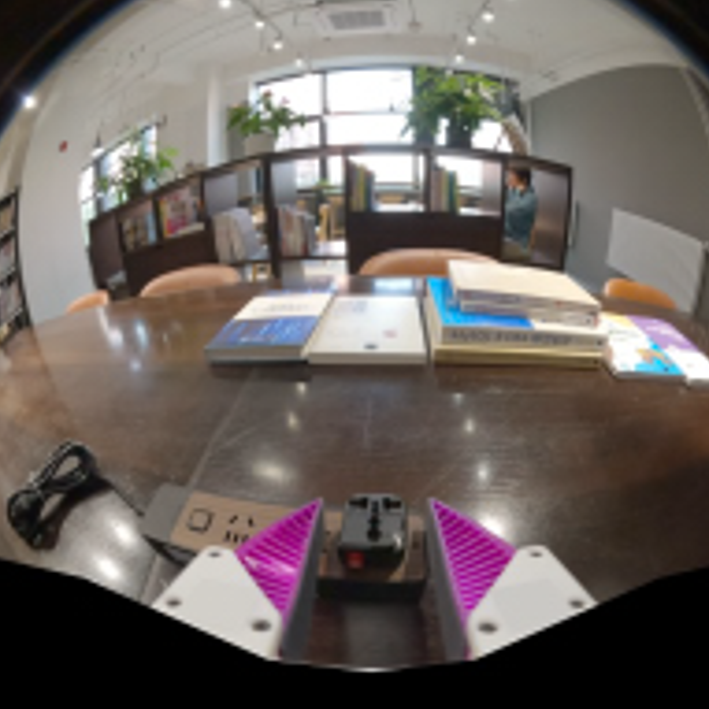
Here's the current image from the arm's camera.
[request] Answer this for the image: point (113,421) closer to the camera than point (428,632)? Answer yes or no.
[reply] No.
[request] how far apart point (428,632) and point (361,480)
Round it. Answer in a sentence.
[reply] Point (428,632) and point (361,480) are 15 cm apart.
[request] Estimate how far from the lens point (606,228) is. Round it. Answer in a sentence.
[reply] Relative to the camera, point (606,228) sits at a depth of 280 cm.
